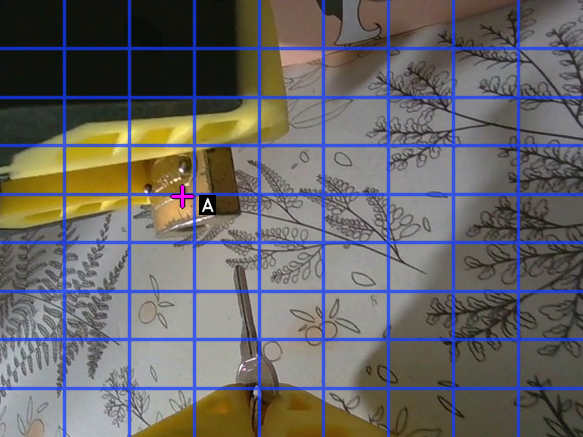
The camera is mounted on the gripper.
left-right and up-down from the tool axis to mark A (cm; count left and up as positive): [2, 4]
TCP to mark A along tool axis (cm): 2
